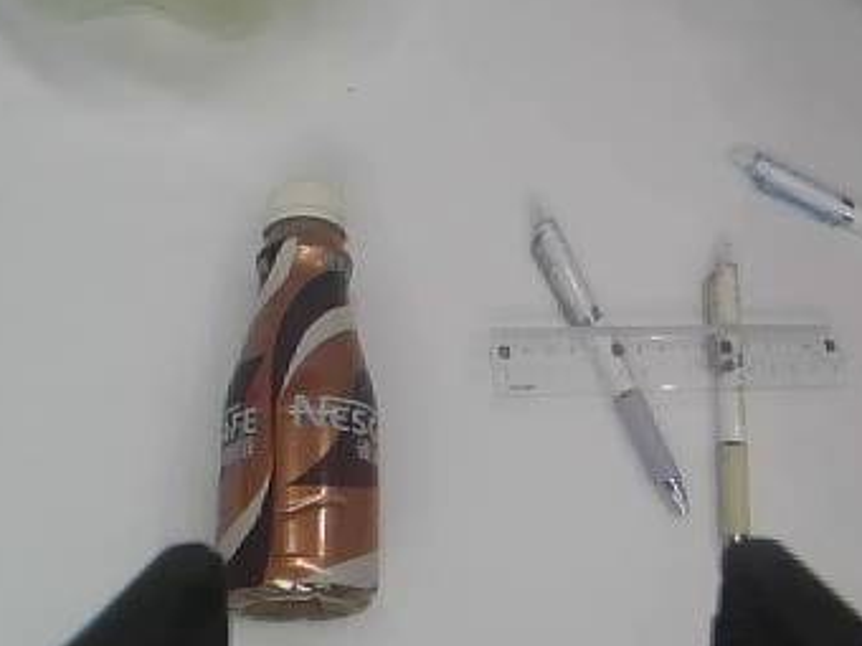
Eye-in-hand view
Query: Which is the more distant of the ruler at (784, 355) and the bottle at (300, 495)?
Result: the ruler
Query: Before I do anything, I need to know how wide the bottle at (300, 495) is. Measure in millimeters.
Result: around 52 millimeters
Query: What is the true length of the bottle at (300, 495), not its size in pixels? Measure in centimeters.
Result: around 16.4 centimeters
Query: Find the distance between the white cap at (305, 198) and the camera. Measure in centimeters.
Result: around 48.3 centimeters
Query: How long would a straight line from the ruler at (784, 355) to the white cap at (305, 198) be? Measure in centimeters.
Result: around 22.3 centimeters
